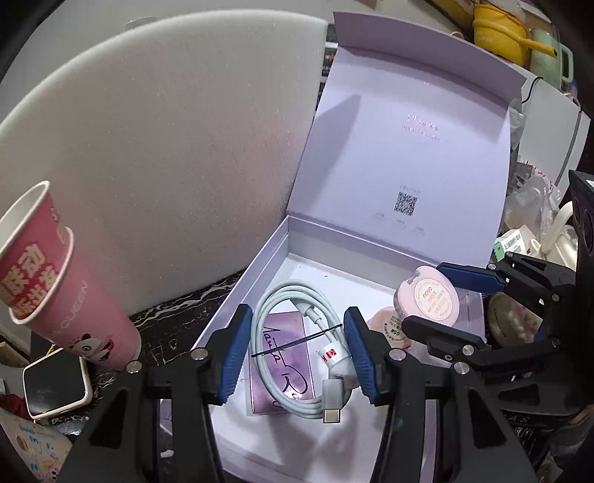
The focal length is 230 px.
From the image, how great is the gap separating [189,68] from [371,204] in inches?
7.55

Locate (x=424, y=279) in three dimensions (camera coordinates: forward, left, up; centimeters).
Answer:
(14.5, -9.2, -2.0)

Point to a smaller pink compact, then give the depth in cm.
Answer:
(390, 327), 17.5 cm

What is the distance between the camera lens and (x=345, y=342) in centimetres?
10.8

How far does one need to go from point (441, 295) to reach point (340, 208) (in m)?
0.12

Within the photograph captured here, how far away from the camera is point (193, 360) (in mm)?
70

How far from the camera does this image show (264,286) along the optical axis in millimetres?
229

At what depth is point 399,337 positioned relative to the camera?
17.0 centimetres

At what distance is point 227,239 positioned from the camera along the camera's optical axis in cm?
21.5

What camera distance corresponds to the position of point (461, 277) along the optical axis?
14.0 cm

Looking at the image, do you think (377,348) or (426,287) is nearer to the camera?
(377,348)

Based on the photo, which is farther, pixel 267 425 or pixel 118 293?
pixel 118 293

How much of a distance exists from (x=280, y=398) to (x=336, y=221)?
166mm

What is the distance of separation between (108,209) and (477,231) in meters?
0.33

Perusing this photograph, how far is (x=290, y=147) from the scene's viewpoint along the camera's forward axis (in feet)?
0.66

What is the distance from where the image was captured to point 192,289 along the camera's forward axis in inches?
9.00

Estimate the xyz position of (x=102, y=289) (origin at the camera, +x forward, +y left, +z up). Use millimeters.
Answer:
(134, 158, -31)

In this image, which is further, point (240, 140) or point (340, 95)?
point (340, 95)
